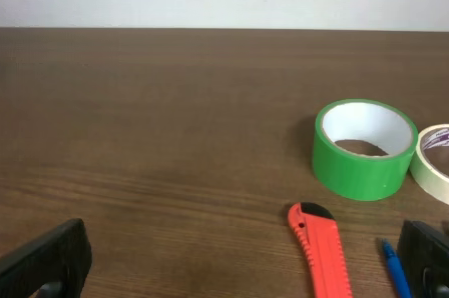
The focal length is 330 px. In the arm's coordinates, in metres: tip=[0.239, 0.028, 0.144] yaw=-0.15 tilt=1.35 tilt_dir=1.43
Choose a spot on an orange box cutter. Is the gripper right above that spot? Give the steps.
Orange box cutter: at (313, 223)
Where the gripper would land: below the image
Error right in the image ≈ 0.044 m
Error up in the image ≈ 0.101 m
Image right, in the arm's axes = (cos(yaw), sin(yaw)) = (cos(-0.15), sin(-0.15)) = (0.989, -0.149)
Image up, in the arm's axes = (-sin(yaw), cos(yaw)) = (0.149, 0.989)
Move = error right * image right + error up * image up = 0.044 * (0.989, -0.149) + 0.101 * (0.149, 0.989) = (0.059, 0.093) m
Goal = tip + move = (0.239, 0.028) + (0.059, 0.093) = (0.298, 0.121) m
Length of the move = sqrt(0.059^2 + 0.093^2) = 0.110 m
Lined up (within 0.02 m)? 0.110 >= 0.02, so no
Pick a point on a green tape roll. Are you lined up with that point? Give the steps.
Green tape roll: at (364, 177)
Where the gripper would land: below the image
Error right in the image ≈ 0.091 m
Error up in the image ≈ 0.132 m
Image right, in the arm's axes = (cos(yaw), sin(yaw)) = (cos(-0.15), sin(-0.15)) = (0.989, -0.149)
Image up, in the arm's axes = (-sin(yaw), cos(yaw)) = (0.149, 0.989)
Move = error right * image right + error up * image up = 0.091 * (0.989, -0.149) + 0.132 * (0.149, 0.989) = (0.110, 0.117) m
Goal = tip + move = (0.239, 0.028) + (0.110, 0.117) = (0.349, 0.145) m
Length of the move = sqrt(0.110^2 + 0.117^2) = 0.161 m
Lined up (within 0.02 m)? 0.161 >= 0.02, so no
